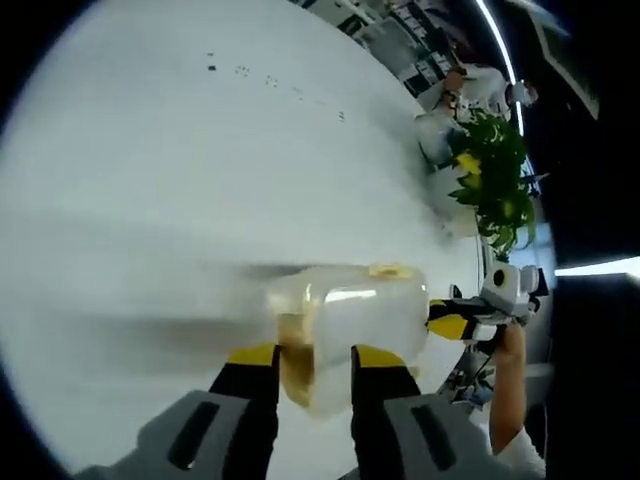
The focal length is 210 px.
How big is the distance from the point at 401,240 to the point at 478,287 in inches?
38.57

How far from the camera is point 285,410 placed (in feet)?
0.540

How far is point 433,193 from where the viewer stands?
0.504 m

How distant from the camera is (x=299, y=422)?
0.170 m

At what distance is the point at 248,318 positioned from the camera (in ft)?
0.535

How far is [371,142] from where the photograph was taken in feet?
1.101

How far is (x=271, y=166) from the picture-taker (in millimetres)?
197

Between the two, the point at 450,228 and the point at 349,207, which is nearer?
the point at 349,207

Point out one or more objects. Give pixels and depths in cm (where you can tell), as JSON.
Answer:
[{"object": "white round table", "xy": [200, 169], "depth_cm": 15.1}, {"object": "clear plastic container", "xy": [349, 319]}, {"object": "yellow latch", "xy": [295, 362], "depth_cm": 10.8}, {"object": "potted green plant", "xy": [495, 169]}]

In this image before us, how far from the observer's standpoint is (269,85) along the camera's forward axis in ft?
0.682

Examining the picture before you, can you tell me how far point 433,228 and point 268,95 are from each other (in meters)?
0.456

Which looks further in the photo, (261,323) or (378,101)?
(378,101)

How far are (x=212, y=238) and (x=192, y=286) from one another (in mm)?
41

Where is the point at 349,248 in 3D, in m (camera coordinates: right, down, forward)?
(0.039, 0.001, 0.252)

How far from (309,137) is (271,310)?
0.203 metres

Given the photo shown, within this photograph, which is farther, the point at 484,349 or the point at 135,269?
the point at 484,349

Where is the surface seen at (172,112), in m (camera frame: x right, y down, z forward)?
(-0.136, -0.127, 0.132)

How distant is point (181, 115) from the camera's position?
0.455 ft
